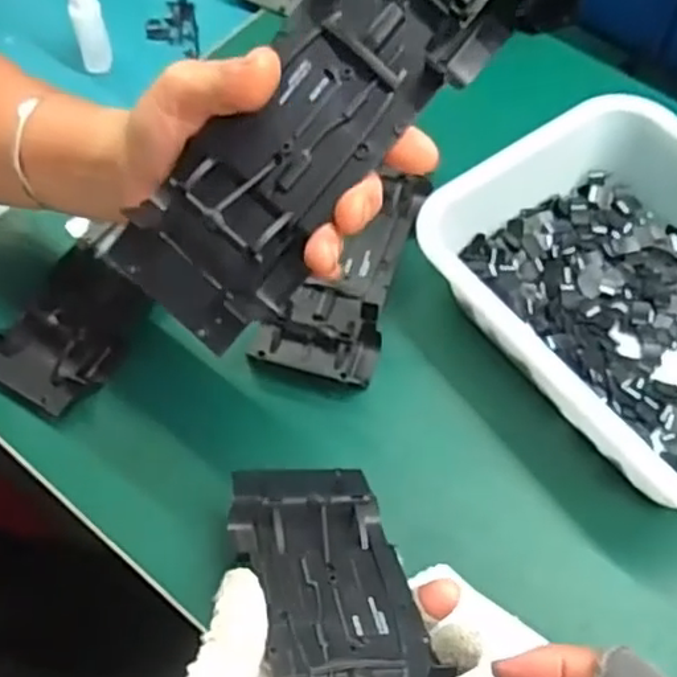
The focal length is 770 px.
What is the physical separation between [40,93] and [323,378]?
0.217 metres

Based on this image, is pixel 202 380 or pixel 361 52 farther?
pixel 202 380

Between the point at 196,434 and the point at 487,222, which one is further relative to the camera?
the point at 487,222

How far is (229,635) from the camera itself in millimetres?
294

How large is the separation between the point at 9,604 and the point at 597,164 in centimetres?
92.5

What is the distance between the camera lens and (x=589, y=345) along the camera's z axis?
0.475m

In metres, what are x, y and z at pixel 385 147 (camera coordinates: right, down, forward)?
(0.019, -0.079, 0.344)

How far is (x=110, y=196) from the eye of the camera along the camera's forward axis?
0.397 m

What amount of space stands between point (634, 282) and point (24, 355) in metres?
0.383

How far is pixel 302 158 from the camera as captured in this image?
0.345 m

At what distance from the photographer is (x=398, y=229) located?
51.6 cm

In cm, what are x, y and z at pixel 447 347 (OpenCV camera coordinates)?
(6.7, 0.7, 48.8)

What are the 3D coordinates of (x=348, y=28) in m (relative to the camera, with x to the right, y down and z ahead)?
(0.003, -0.126, 0.341)

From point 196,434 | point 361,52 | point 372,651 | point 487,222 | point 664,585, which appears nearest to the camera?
point 372,651

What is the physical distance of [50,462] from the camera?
1.466ft

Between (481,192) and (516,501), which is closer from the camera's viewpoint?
(516,501)

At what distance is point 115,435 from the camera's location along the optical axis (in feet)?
1.512

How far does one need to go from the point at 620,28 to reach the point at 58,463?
50.1 centimetres

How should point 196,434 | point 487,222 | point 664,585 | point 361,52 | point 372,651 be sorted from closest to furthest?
1. point 372,651
2. point 361,52
3. point 664,585
4. point 196,434
5. point 487,222

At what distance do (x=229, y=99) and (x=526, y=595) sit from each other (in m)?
0.292

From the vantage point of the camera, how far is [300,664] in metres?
0.288

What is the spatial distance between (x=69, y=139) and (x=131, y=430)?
169 mm

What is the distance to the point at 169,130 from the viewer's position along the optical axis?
1.143 feet
